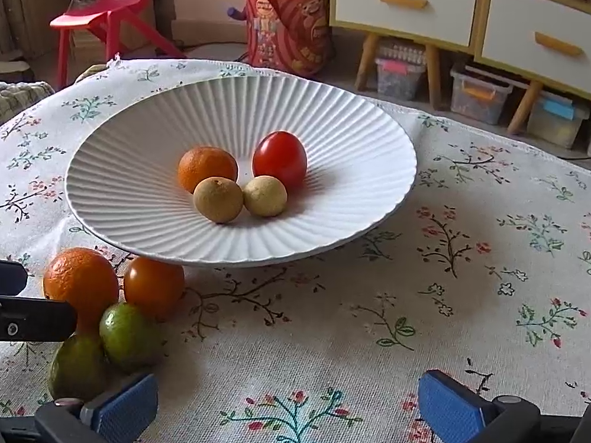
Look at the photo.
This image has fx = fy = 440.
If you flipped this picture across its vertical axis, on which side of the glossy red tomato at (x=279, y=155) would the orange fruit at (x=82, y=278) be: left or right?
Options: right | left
right
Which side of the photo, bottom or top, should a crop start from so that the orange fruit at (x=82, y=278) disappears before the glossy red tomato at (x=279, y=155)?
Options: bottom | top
bottom
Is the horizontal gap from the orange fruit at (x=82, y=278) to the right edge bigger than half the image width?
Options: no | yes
yes
